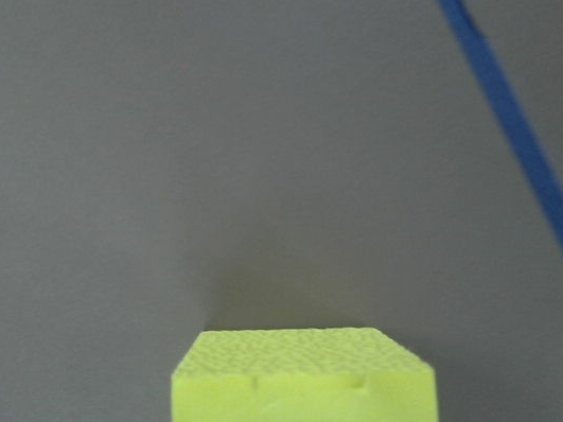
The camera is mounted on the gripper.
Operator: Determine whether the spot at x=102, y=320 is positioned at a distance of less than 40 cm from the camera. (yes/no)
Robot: yes
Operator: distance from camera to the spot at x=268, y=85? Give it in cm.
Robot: Close to 18.2 cm.
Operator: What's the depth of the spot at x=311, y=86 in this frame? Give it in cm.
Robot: Roughly 18.3 cm.
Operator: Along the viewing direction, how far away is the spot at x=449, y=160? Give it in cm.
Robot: 18.4 cm.
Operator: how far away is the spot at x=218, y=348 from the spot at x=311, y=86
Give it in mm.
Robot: My estimate is 99 mm.
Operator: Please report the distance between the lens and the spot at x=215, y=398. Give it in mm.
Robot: The spot at x=215, y=398 sits about 112 mm away.
